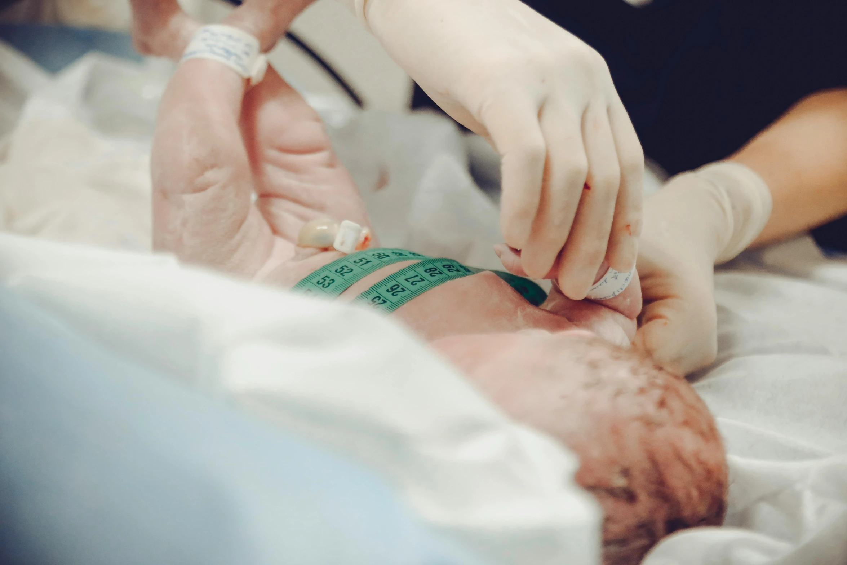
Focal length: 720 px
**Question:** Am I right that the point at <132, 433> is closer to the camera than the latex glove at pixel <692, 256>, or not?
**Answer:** Yep

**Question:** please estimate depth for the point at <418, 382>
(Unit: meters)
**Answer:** 0.193 meters

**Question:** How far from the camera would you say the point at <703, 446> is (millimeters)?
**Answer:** 246 millimeters

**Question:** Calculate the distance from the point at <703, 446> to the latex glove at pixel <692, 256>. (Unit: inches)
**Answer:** 5.3 inches

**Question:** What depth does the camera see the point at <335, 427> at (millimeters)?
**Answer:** 185 millimeters

